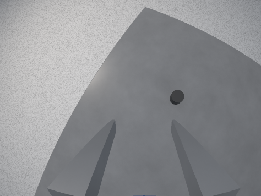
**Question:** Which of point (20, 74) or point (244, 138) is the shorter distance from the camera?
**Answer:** Point (244, 138)

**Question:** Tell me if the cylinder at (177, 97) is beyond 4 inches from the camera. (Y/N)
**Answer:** Y

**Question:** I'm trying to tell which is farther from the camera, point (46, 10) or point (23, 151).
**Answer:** Point (46, 10)

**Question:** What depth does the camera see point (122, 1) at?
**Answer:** 52.8 inches

